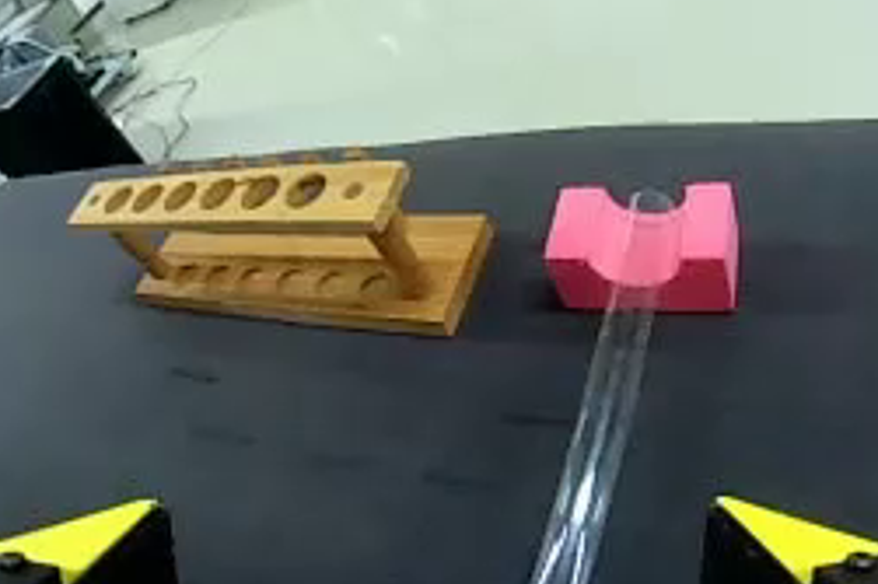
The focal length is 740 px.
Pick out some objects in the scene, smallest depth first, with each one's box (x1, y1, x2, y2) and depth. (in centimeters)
1. pink block: [546, 182, 738, 311]; 31.4 cm
2. wooden test tube rack: [70, 161, 493, 336]; 41.6 cm

